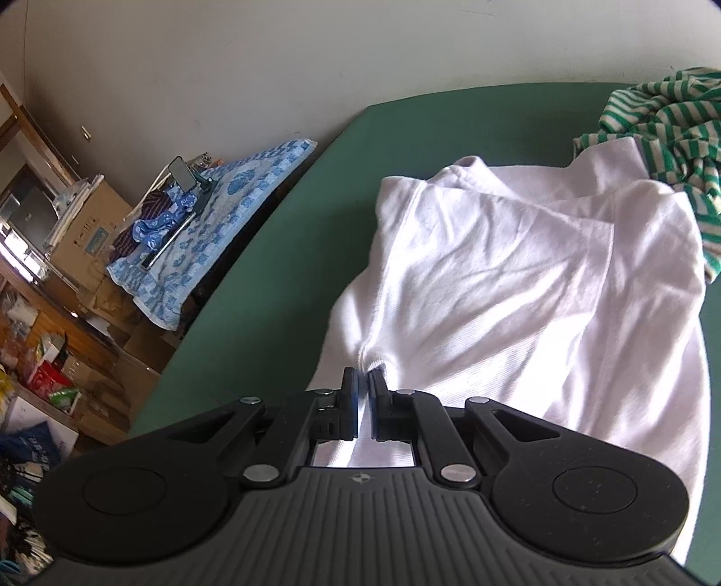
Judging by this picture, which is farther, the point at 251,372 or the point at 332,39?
the point at 332,39

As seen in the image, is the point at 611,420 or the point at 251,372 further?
the point at 251,372

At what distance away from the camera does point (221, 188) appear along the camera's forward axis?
0.658 m

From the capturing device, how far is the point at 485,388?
16.0 cm

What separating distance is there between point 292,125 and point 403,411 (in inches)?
29.34

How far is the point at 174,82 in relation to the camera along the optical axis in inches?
26.54

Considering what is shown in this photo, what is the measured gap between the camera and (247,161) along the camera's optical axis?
0.711 metres

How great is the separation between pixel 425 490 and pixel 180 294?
519mm

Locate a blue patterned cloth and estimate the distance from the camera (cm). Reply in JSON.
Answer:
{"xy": [216, 217], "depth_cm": 59.1}

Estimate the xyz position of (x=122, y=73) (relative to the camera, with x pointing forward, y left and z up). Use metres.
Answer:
(0.685, 0.756, 0.710)

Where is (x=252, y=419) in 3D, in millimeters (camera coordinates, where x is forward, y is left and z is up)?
(78, 27, -31)

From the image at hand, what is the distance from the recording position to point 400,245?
9.41 inches

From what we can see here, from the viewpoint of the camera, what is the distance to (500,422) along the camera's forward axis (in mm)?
73

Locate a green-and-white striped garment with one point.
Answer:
[663,131]

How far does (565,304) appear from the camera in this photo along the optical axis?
17.4cm

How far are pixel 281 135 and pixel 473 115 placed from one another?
0.496m

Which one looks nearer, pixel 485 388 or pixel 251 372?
pixel 485 388

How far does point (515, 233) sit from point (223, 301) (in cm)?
30.8

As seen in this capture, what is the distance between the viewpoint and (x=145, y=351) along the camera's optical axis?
1.140 meters
